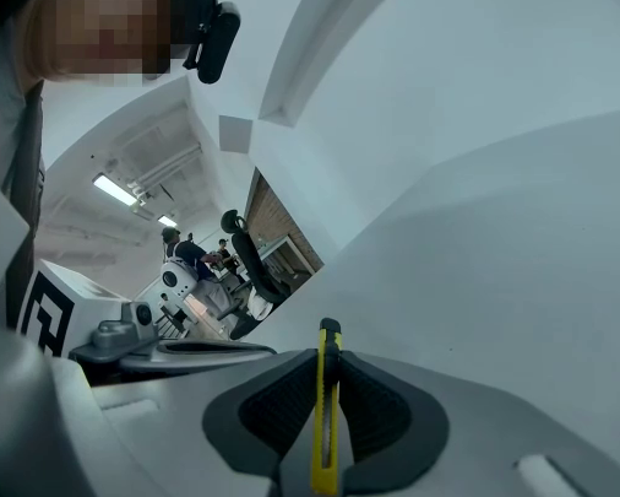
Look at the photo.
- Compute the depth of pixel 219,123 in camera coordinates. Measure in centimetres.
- It's 97.0 centimetres away.
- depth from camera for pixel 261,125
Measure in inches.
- It's 38.6 inches away.
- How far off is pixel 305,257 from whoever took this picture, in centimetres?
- Pixel 305,257 sits about 249.2 centimetres away.
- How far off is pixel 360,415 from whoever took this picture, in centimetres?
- The depth is 6.8 centimetres.
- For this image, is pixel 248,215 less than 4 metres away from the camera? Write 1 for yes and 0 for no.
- 1
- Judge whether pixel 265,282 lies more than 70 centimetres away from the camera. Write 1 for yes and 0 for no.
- 1
